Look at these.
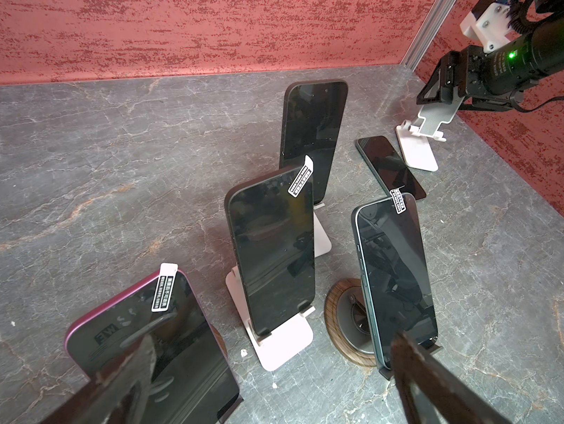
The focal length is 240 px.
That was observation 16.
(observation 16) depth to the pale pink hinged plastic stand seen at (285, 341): 265mm
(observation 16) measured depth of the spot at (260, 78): 532mm
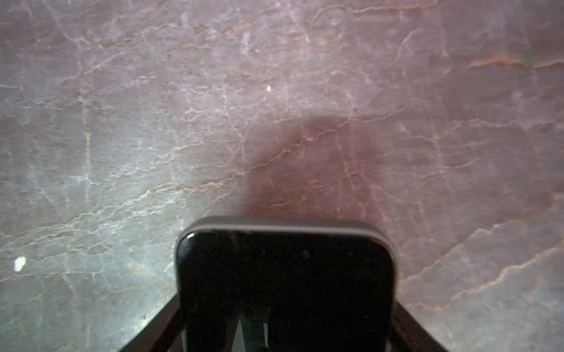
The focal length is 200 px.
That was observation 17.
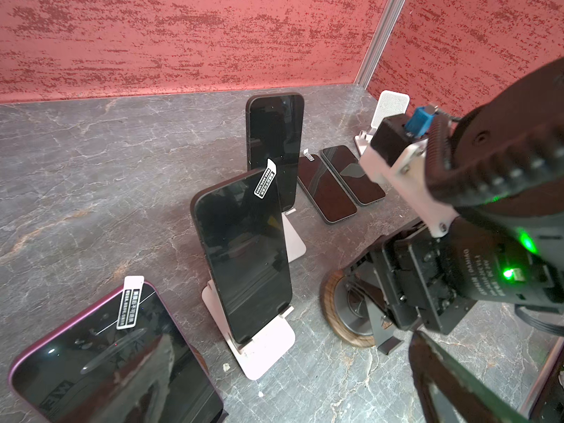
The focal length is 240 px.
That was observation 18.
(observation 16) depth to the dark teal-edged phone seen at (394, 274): 228mm
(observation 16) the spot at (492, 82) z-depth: 339mm
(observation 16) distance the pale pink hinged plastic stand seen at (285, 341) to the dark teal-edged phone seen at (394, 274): 134mm
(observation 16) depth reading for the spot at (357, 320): 288mm
